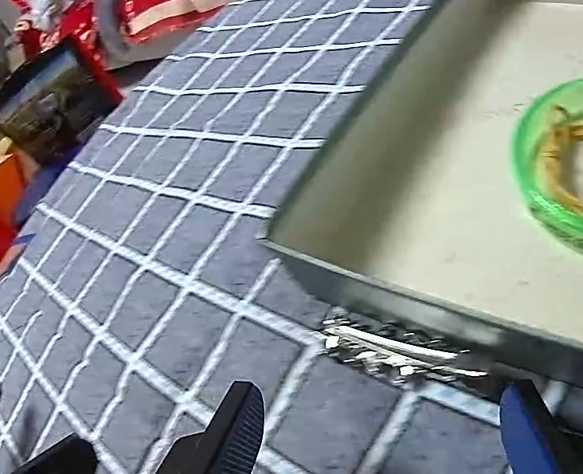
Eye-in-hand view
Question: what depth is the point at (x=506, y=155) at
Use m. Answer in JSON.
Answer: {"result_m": 0.171}

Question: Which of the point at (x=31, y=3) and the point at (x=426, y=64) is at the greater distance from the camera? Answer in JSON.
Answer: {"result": "point at (x=31, y=3)"}

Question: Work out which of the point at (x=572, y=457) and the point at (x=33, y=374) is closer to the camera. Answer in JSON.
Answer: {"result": "point at (x=572, y=457)"}

